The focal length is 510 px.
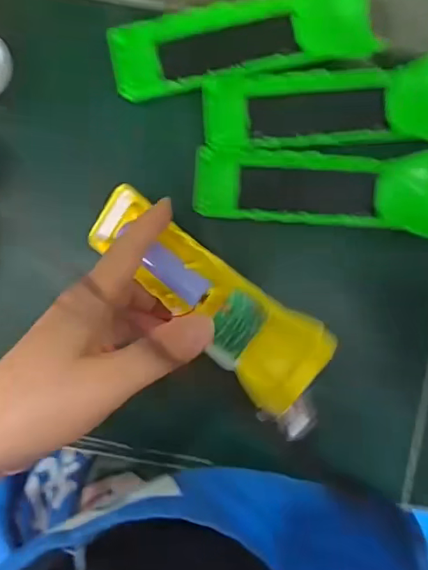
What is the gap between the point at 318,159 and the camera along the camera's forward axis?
12.69 inches

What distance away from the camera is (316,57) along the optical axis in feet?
1.030

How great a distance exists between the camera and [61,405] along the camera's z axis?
0.706 ft

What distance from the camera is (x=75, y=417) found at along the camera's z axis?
218 mm

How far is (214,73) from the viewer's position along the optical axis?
1.055 feet

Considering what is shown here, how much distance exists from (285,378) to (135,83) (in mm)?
203

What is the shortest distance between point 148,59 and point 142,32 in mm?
16

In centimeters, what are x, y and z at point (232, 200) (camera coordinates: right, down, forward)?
(1.2, -5.6, 33.5)

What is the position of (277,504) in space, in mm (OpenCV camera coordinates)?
(30, 105, 240)

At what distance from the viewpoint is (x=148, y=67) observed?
0.325 metres

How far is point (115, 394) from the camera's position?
225mm

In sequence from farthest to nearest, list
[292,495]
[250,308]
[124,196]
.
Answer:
[124,196]
[250,308]
[292,495]

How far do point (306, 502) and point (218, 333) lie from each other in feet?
0.326

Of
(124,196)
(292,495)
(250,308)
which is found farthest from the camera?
(124,196)

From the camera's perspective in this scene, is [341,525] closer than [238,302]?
Yes

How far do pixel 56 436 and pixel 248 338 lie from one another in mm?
117

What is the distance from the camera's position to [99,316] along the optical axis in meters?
0.239

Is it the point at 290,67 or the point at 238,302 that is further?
the point at 290,67

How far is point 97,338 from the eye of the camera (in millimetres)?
234

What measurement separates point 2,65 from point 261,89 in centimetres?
16.0

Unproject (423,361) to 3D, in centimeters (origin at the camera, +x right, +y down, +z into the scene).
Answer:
(14.5, 5.3, 35.2)

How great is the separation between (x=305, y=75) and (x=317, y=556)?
26.9 cm
